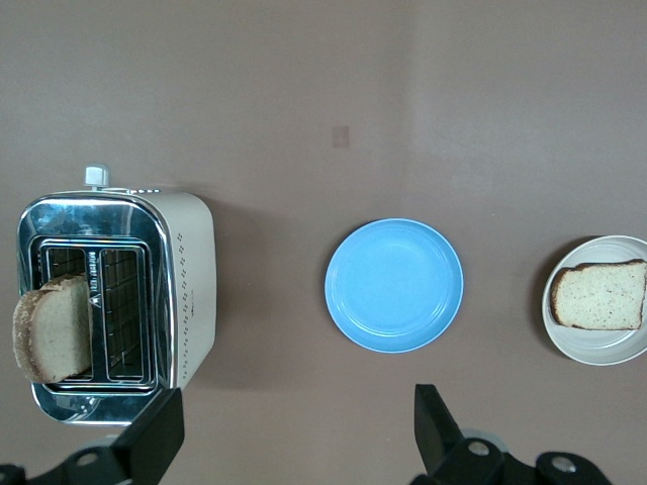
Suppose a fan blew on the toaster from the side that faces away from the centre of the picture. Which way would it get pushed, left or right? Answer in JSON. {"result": "right"}
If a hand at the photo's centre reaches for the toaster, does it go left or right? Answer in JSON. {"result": "left"}
